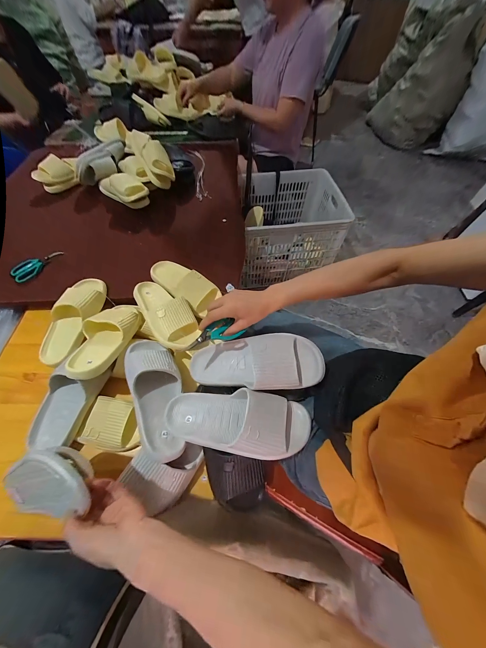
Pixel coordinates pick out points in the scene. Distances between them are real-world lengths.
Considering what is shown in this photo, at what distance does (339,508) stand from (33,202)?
1.43 meters

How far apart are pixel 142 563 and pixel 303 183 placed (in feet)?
5.32

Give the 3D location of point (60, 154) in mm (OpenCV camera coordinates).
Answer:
(-906, -837, 1096)

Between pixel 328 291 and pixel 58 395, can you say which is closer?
pixel 328 291

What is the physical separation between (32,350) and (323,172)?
1515 mm

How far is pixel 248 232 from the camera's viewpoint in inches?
39.42

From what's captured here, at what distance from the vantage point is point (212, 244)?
1.02 metres

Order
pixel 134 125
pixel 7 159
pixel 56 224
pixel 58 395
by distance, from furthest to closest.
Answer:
pixel 7 159, pixel 134 125, pixel 56 224, pixel 58 395

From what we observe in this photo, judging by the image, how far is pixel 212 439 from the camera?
40.0cm

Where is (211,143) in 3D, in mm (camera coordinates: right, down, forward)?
(-162, -925, 1155)

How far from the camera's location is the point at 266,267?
126.3 cm

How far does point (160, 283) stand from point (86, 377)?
11.98 inches

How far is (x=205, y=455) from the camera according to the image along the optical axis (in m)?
0.46

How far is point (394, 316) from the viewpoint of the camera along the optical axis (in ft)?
4.03

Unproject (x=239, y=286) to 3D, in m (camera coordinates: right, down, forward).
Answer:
(-0.023, -0.224, 1.339)

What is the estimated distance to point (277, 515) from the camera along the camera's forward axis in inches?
20.29

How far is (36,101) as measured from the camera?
1.32 meters

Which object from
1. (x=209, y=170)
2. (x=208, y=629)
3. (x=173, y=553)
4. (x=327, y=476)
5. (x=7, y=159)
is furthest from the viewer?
(x=7, y=159)

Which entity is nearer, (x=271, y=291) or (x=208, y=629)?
(x=208, y=629)

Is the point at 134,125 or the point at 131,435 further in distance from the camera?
the point at 134,125

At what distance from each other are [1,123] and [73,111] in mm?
433

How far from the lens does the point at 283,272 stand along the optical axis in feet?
4.29

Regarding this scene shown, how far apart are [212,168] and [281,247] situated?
0.54 meters
